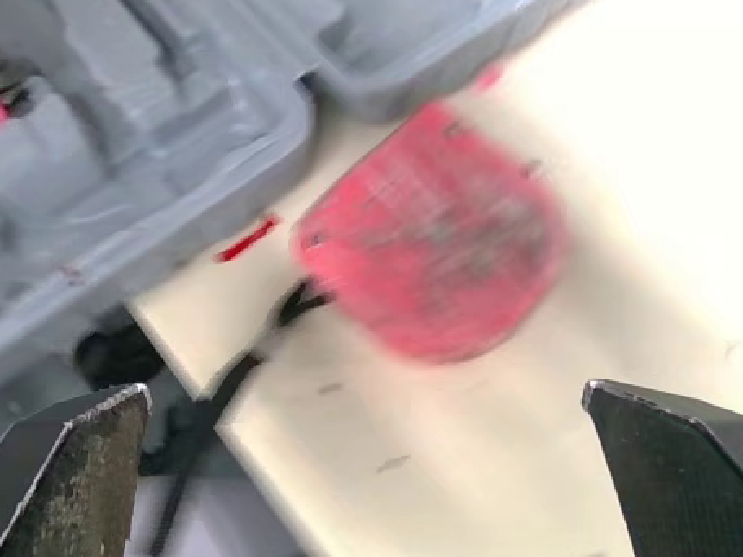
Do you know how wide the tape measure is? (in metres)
Best guess: 0.058 m.
